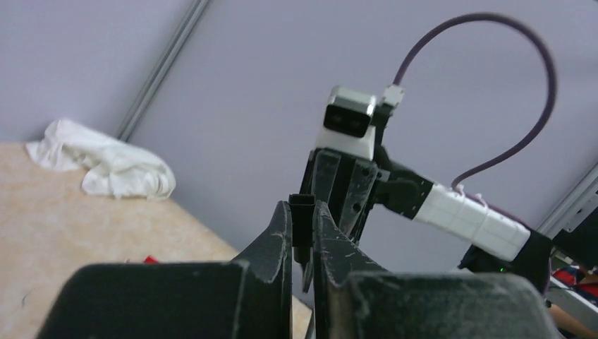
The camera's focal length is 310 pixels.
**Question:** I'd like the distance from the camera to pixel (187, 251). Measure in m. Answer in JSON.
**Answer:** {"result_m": 0.644}

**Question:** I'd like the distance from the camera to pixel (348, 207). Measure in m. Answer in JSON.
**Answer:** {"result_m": 0.276}

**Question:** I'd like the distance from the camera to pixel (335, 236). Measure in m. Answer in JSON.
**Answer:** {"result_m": 0.100}

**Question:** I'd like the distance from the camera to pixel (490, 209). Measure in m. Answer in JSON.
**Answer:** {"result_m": 0.429}

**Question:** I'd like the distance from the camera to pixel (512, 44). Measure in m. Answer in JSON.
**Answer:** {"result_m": 0.698}

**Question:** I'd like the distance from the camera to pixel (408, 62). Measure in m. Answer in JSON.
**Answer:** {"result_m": 0.733}

